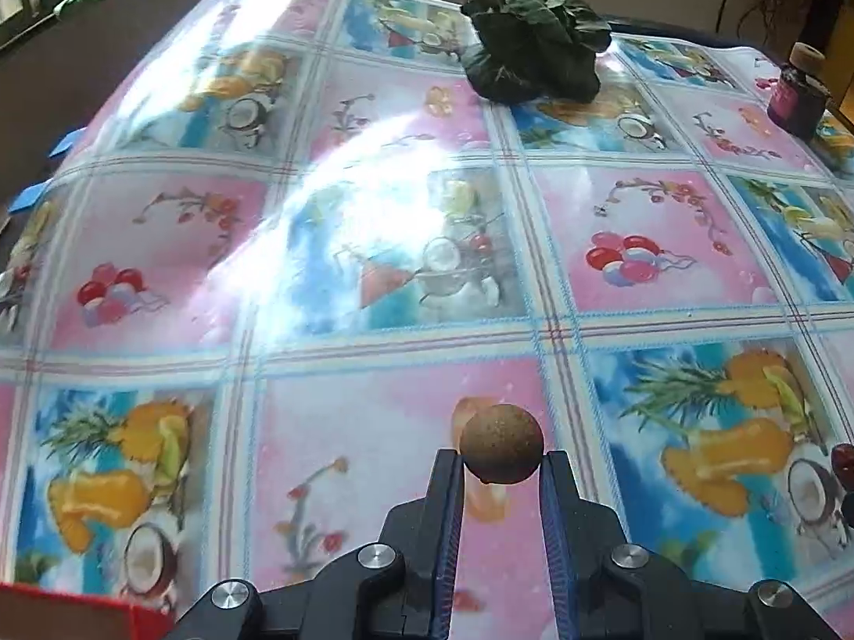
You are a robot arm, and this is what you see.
> So how far away from us is the round brown fruit located at (502, 440) in this picture, in meters?
0.115 meters.
> Do you know how wide the round brown fruit located at (502, 440) is, in meters?
0.021 meters.
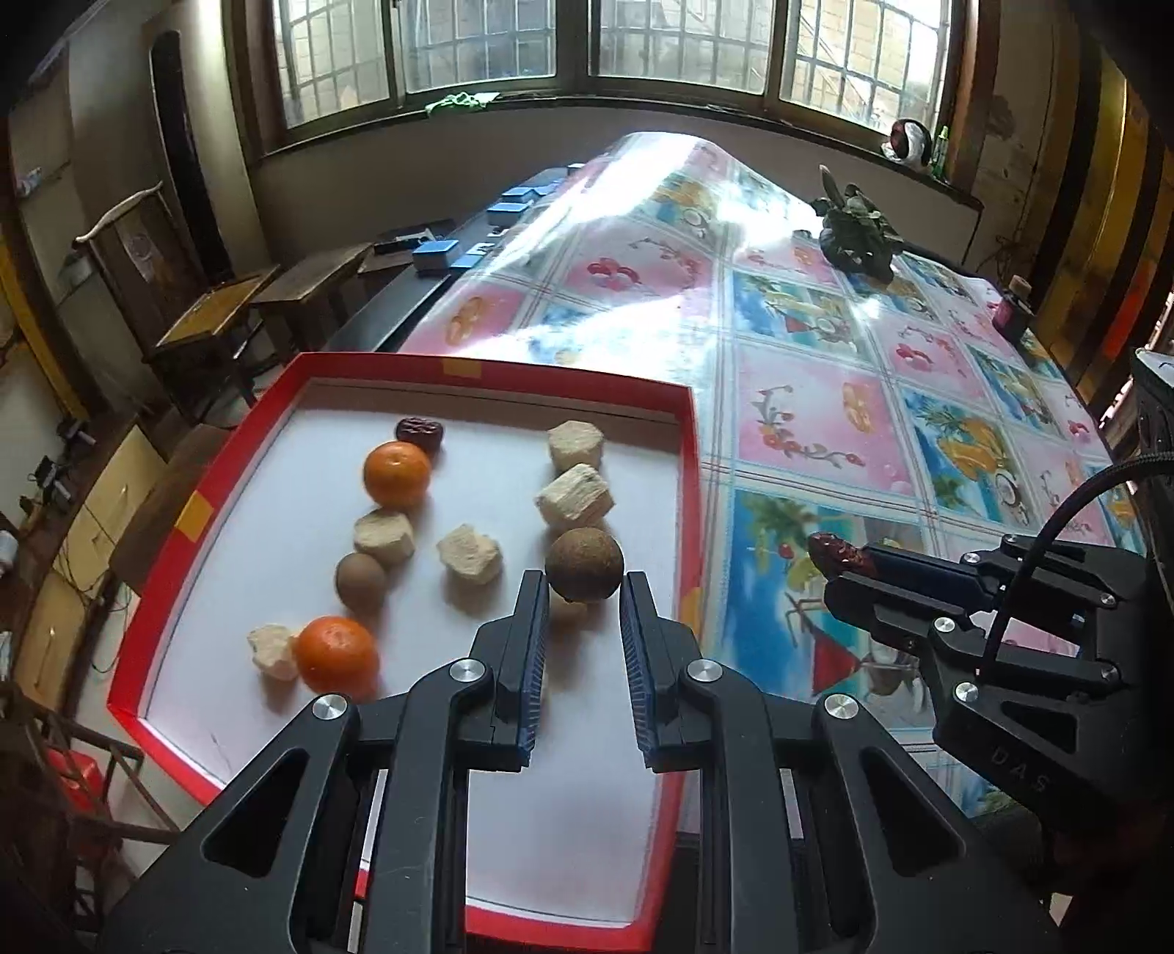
> So how far away from us is the round brown fruit located at (585, 561) in this picture, in meters?
0.117 meters.
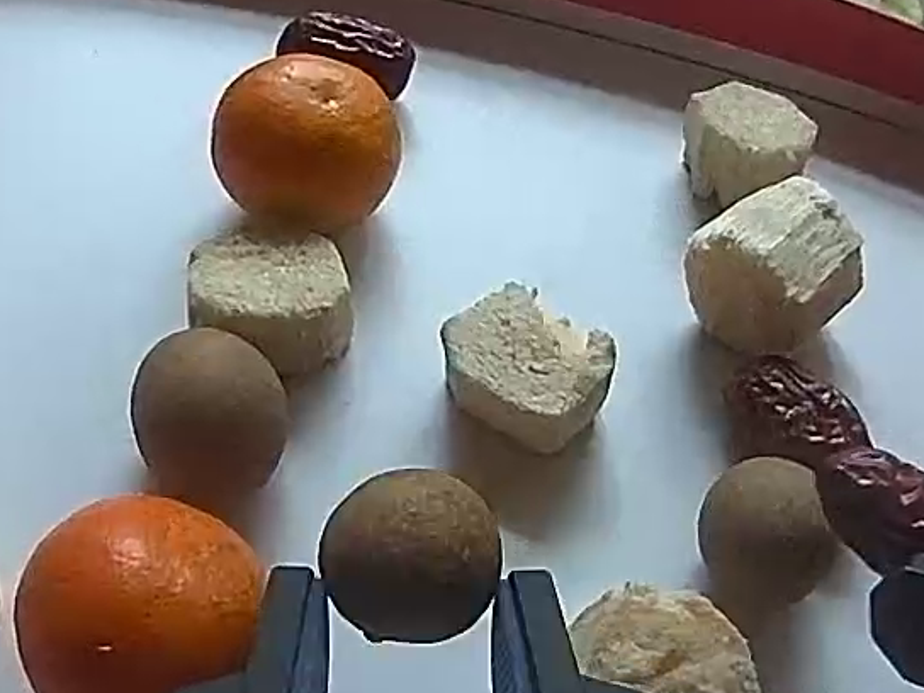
> So how far away from us is the dark red date located at (884, 508) in this picture, in meters?
0.128 meters.
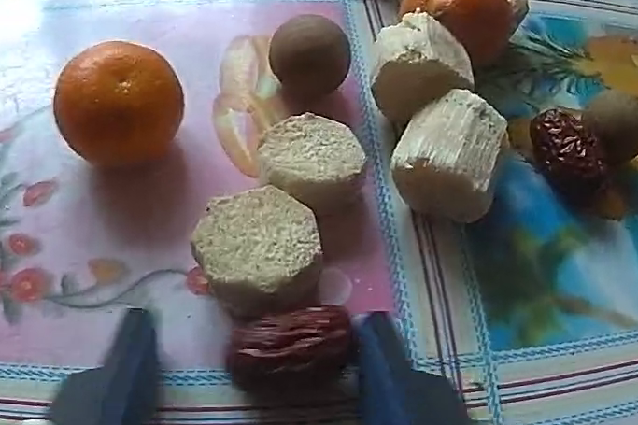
> So how far away from us is the orange located at (119, 96) in this picture, in meters?
0.134 meters.
